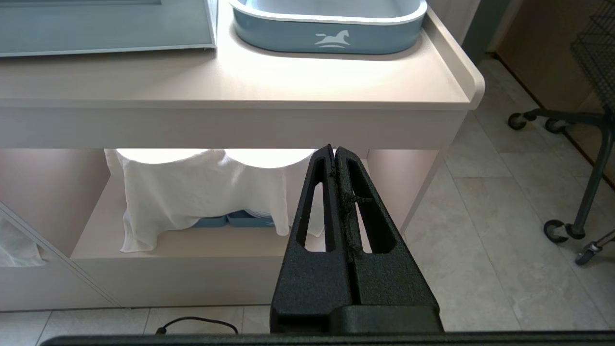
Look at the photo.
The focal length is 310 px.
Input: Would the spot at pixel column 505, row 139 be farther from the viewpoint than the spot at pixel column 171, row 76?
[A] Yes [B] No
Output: A
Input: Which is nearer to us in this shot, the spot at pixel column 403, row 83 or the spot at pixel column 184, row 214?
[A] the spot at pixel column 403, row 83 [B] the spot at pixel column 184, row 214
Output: A
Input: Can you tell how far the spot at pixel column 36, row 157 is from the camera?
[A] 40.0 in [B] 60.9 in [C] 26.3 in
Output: C
